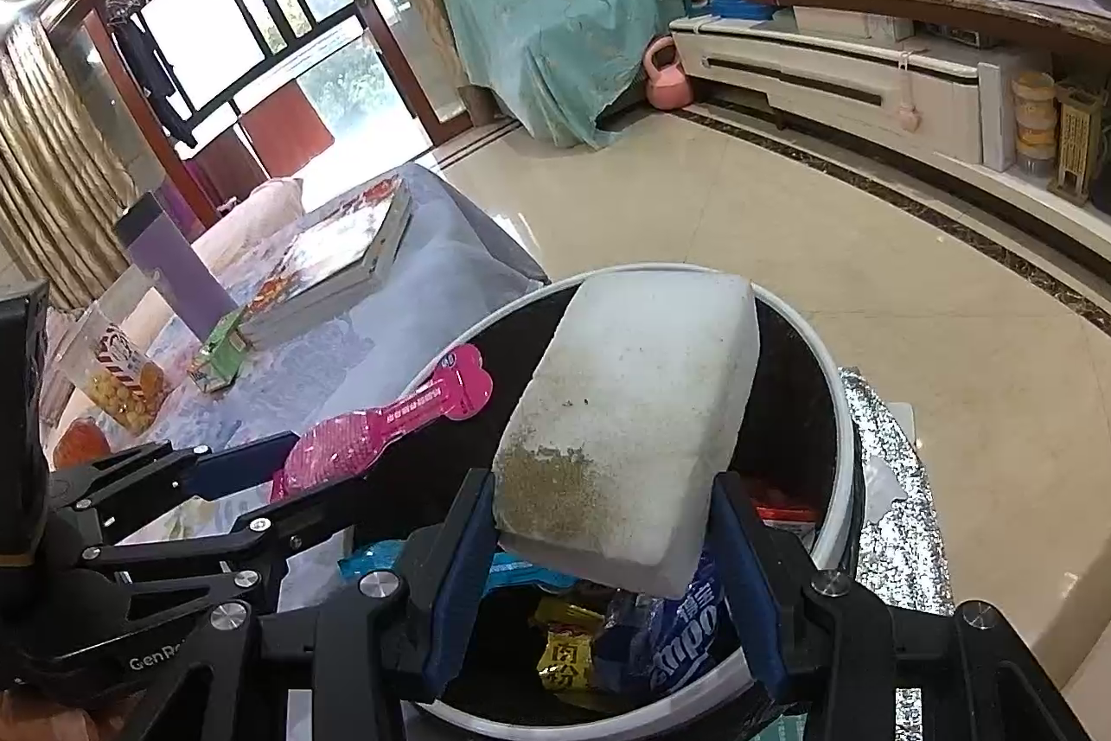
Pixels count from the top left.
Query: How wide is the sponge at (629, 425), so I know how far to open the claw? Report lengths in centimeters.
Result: Somewhere near 5.0 centimeters.
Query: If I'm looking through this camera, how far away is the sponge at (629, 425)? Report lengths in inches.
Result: The depth is 4.4 inches.
